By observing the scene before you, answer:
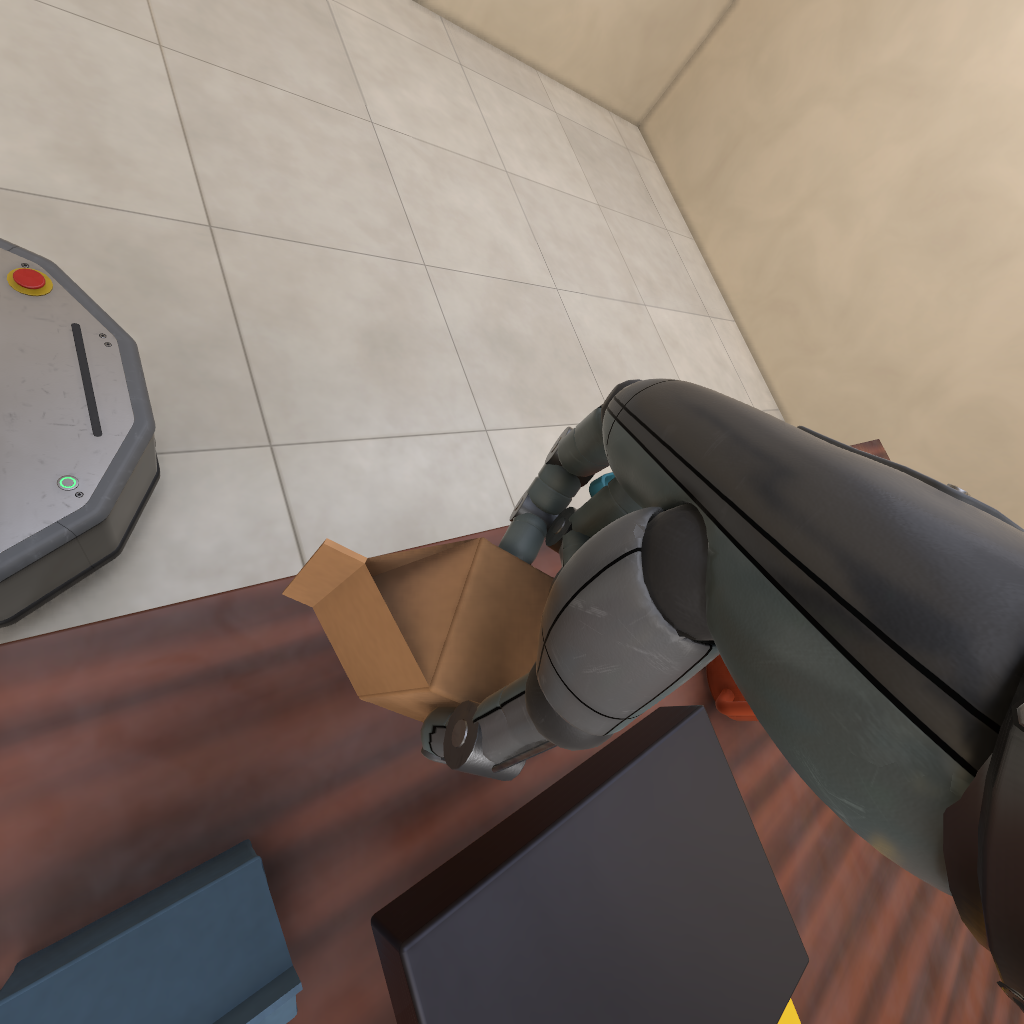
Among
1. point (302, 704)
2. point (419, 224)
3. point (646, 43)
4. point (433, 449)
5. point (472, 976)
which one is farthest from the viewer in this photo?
point (646, 43)

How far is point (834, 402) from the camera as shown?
2.504m

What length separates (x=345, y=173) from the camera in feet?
4.854

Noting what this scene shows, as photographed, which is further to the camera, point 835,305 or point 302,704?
point 835,305

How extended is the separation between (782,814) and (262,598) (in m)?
0.482

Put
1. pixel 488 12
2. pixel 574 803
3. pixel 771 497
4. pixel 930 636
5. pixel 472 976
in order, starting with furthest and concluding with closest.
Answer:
pixel 488 12, pixel 574 803, pixel 472 976, pixel 771 497, pixel 930 636

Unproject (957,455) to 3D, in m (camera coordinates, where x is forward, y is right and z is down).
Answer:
(2.169, 2.049, -0.260)

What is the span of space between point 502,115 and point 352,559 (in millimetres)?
2718

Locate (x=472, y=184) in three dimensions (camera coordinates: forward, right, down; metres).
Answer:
(1.836, -0.154, -1.275)

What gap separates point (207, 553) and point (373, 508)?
0.350 meters

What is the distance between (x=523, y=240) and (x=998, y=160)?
197.6 centimetres

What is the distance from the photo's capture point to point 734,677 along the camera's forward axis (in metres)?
0.074

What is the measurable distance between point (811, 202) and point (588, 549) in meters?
3.226

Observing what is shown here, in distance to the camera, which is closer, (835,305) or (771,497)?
(771,497)

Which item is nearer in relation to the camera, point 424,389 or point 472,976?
point 472,976

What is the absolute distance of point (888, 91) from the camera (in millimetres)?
2148

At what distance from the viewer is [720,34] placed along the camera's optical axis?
263.5cm

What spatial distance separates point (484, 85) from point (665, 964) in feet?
9.584

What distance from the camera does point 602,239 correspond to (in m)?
2.268

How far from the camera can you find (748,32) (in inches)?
99.62

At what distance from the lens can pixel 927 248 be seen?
7.000 feet

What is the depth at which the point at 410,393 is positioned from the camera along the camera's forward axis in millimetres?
1315

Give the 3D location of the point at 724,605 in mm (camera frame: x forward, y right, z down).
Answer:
(74, 33, 15)
